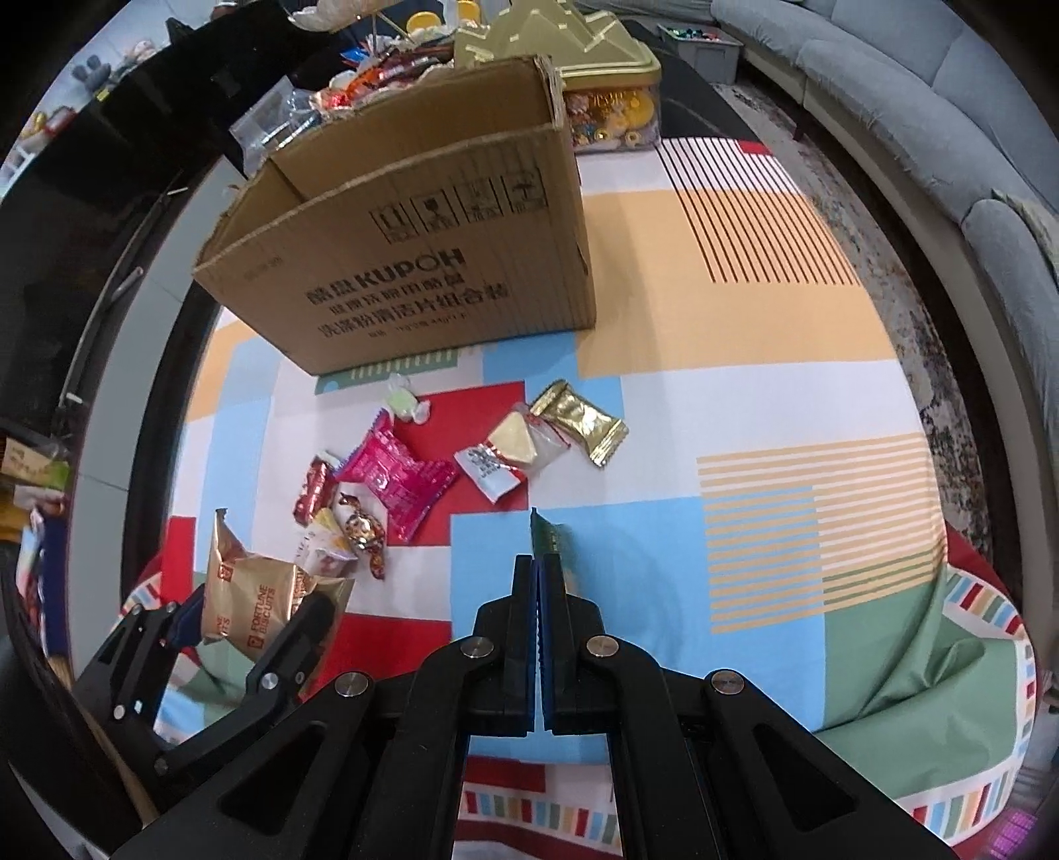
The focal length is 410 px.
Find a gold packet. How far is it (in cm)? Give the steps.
Position in the image: (560, 404)
Edge pixels: (545, 390), (616, 448)
Size in pixels = sqrt((616 - 545)^2 + (448 - 390)^2) = 92 px
Real size: about 5.7 cm
Distance from the camera = focal length * real size / size in pixels = 410 * 5.7 / 92 = 25.4 cm
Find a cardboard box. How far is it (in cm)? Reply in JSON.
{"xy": [424, 222], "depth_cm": 16.2}
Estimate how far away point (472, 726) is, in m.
0.068
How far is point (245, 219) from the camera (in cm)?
20.4
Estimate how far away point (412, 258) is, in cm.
18.5
